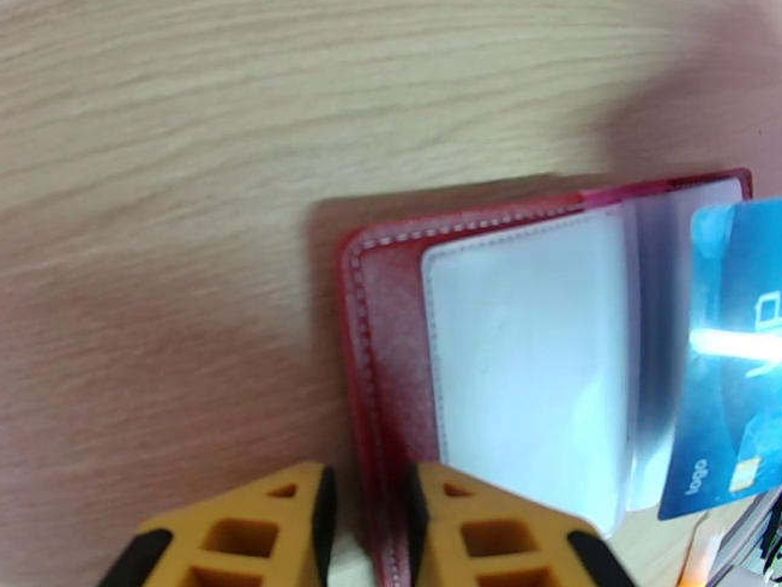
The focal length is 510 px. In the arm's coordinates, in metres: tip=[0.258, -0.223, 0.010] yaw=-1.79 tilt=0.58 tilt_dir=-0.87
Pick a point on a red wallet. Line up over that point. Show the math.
Red wallet: at (385, 304)
Going straight down, the gripper lands at: (372, 477)
Gap right in the image ≈ 0.001 m
Gap up in the image ≈ 0.035 m
Image right, in the arm's axes = (cos(yaw), sin(yaw)) = (cos(-1.79), sin(-1.79)) = (-0.217, -0.976)
Image up, in the arm's axes = (-sin(yaw), cos(yaw)) = (0.976, -0.217)
Move = gap right × image right + gap up × image up = 0.001 × (-0.217, -0.976) + 0.035 × (0.976, -0.217) = (0.034, -0.009) m
Goal = tip + move = (0.258, -0.223) + (0.034, -0.009) = (0.292, -0.232) m
Length of the move = √(0.034² + (-0.009)²) = 0.035 m
Lined up to begin with (within 0.02 m)? 0.035 ≥ 0.02, so no
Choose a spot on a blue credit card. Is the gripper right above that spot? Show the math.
Blue credit card: at (762, 352)
Going straight down, the gripper lands at: (372, 477)
Gap right in the image ≈ 0.084 m
Gap up in the image ≈ 0.020 m
Image right, in the arm's axes = (cos(yaw), sin(yaw)) = (cos(-1.79), sin(-1.79)) = (-0.217, -0.976)
Image up, in the arm's axes = (-sin(yaw), cos(yaw)) = (0.976, -0.217)
Move = gap right × image right + gap up × image up = 0.084 × (-0.217, -0.976) + 0.020 × (0.976, -0.217) = (0.001, -0.086) m
Goal = tip + move = (0.258, -0.223) + (0.001, -0.086) = (0.259, -0.309) m
Length of the move = √(0.001² + (-0.086)²) = 0.086 m
Lined up (within 0.02 m)? 0.086 ≥ 0.02, so no
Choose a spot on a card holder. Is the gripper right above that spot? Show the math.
Card holder: at (385, 261)
Going straight down, the gripper lands at: (372, 477)
Gap right in the image ≈ 0.002 m
Gap up in the image ≈ 0.042 m
Image right, in the arm's axes = (cos(yaw), sin(yaw)) = (cos(-1.79), sin(-1.79)) = (-0.217, -0.976)
Image up, in the arm's axes = (-sin(yaw), cos(yaw)) = (0.976, -0.217)
Move = gap right × image right + gap up × image up = 0.002 × (-0.217, -0.976) + 0.042 × (0.976, -0.217) = (0.041, -0.011) m
Goal = tip + move = (0.258, -0.223) + (0.041, -0.011) = (0.299, -0.234) m
Length of the move = √(0.041² + (-0.011)²) = 0.042 m
Lined up (within 0.02 m)? 0.042 ≥ 0.02, so no
